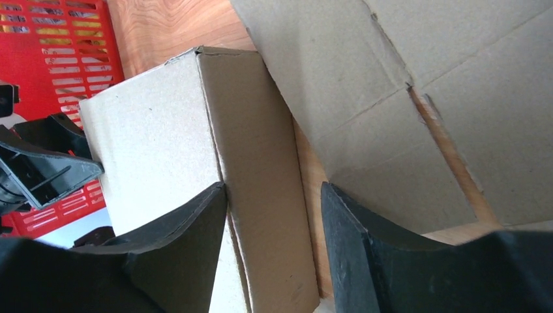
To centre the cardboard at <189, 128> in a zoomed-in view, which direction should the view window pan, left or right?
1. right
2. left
2

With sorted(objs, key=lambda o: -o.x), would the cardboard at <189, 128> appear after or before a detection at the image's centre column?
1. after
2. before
1

